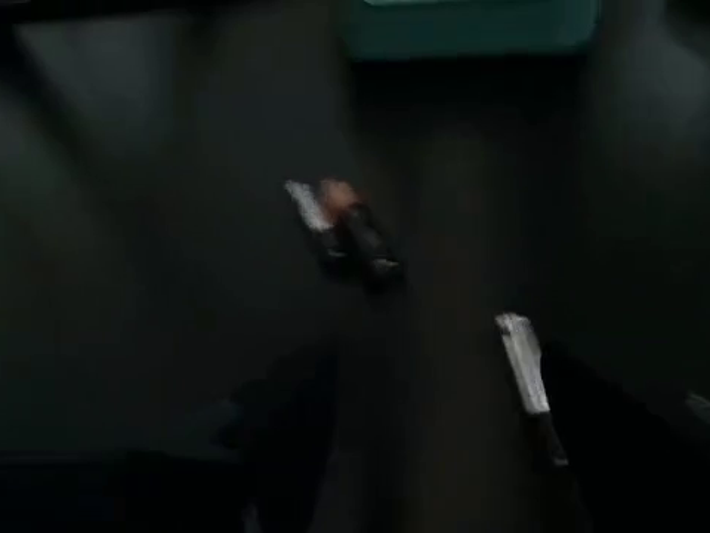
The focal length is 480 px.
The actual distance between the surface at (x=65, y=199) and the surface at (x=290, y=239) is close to 13 cm.
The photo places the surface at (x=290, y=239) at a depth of 20 cm.
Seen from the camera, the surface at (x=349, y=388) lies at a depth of 15 cm.
